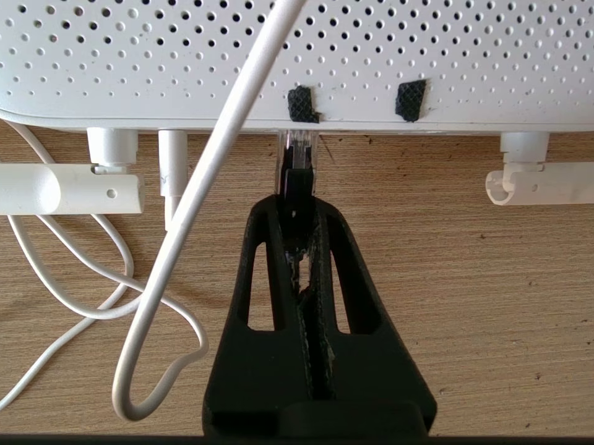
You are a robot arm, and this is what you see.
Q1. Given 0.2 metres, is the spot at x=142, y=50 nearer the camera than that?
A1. yep

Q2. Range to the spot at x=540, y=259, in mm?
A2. approx. 185 millimetres

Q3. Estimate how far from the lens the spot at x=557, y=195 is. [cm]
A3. approx. 14.7 centimetres

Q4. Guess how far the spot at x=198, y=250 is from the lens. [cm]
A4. approx. 15.2 centimetres

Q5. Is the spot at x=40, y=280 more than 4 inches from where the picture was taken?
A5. yep

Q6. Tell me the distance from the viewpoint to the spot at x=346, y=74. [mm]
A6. approx. 113 millimetres

